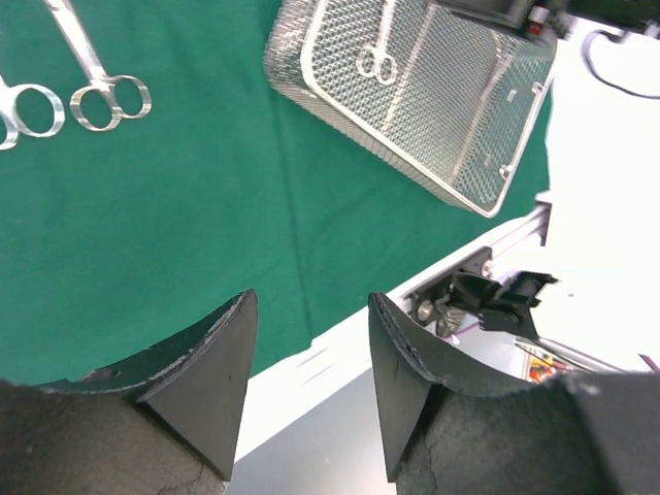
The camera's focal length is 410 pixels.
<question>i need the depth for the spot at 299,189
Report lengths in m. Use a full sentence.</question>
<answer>Seen from the camera, the spot at 299,189 lies at a depth of 0.393 metres.</answer>
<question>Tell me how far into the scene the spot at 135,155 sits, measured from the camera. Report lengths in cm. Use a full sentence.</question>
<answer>The spot at 135,155 appears at a camera distance of 29.4 centimetres.</answer>
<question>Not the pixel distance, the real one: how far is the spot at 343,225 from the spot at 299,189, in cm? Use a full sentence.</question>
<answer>The distance separating the spot at 343,225 and the spot at 299,189 is roughly 7.5 centimetres.</answer>
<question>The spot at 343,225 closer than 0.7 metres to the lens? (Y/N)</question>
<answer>Y.</answer>
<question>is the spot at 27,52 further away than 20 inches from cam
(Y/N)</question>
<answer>N.</answer>
